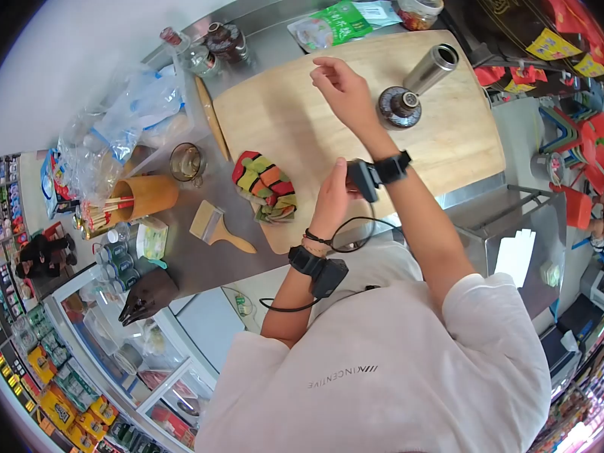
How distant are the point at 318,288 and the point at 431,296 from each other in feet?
0.596

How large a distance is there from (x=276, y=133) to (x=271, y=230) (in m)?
0.266

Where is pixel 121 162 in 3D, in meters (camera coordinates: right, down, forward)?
(-0.466, -0.167, 0.447)

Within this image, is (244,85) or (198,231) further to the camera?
(198,231)

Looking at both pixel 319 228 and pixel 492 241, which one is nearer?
pixel 319 228

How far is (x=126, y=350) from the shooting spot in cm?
118.3

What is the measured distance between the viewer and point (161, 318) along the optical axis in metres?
0.970

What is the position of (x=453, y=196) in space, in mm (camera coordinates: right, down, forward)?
(468, -97, 604)

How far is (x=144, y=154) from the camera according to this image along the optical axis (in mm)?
644

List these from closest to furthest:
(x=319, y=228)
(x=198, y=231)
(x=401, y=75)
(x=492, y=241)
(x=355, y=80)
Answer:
(x=355, y=80), (x=319, y=228), (x=401, y=75), (x=198, y=231), (x=492, y=241)

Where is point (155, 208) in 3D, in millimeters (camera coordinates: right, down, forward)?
(-471, -63, 637)

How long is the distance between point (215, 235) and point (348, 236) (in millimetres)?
390

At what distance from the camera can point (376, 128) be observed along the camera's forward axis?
0.303 metres

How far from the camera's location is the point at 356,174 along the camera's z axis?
33.9 cm

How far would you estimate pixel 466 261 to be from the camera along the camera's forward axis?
27.8 cm

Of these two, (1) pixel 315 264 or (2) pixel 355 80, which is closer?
(2) pixel 355 80

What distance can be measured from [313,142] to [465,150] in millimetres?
457

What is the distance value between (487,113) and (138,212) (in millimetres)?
1200

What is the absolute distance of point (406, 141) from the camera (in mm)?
543

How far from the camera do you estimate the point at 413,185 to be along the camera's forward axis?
0.989 feet

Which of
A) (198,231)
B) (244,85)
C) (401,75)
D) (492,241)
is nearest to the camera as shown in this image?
(401,75)

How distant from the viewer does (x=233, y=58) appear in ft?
1.710

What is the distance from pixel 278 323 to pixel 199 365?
39.39 inches
